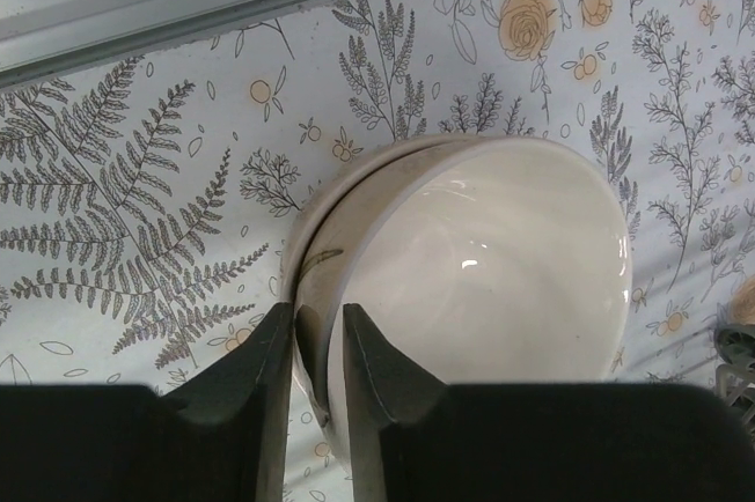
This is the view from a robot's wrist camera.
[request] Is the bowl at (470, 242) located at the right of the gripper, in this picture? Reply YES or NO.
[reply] YES.
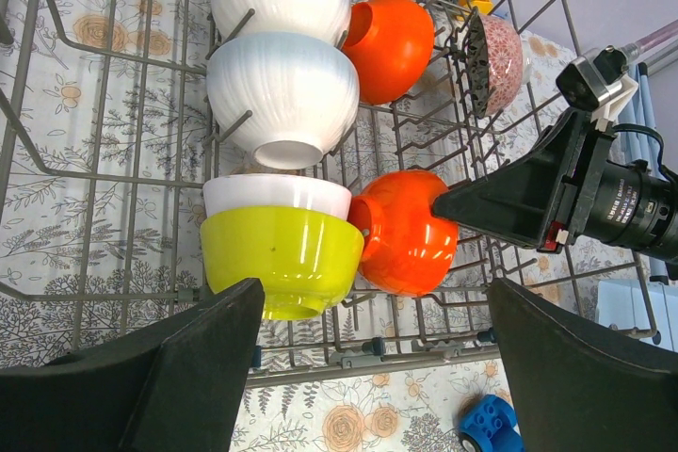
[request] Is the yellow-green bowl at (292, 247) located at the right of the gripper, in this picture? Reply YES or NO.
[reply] NO.
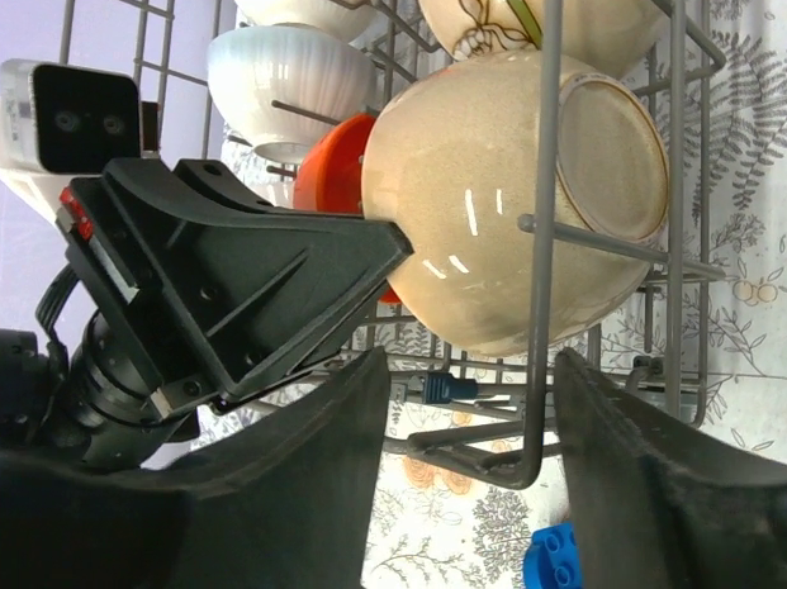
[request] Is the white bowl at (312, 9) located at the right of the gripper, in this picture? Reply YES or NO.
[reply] NO.
